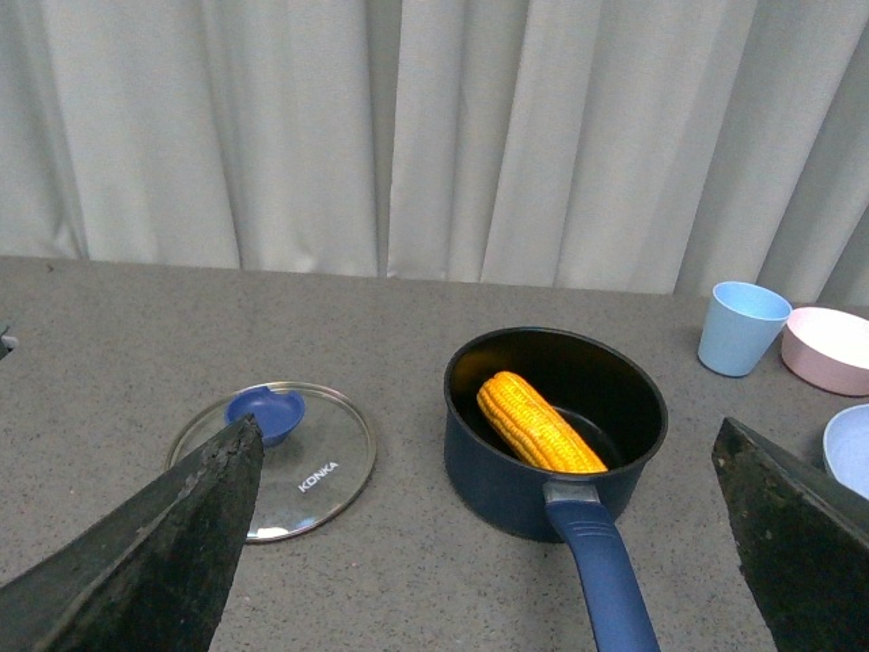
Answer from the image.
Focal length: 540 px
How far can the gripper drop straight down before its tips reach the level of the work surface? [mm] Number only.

277

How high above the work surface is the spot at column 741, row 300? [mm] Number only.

64

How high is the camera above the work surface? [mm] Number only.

349

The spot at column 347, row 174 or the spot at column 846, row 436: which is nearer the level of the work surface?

spot at column 846, row 436

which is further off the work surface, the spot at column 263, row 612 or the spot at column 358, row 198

spot at column 358, row 198

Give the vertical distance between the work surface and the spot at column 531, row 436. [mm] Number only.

57

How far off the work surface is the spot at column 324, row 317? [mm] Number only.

0

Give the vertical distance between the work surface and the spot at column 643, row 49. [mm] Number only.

293

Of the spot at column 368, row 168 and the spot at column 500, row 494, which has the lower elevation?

spot at column 500, row 494

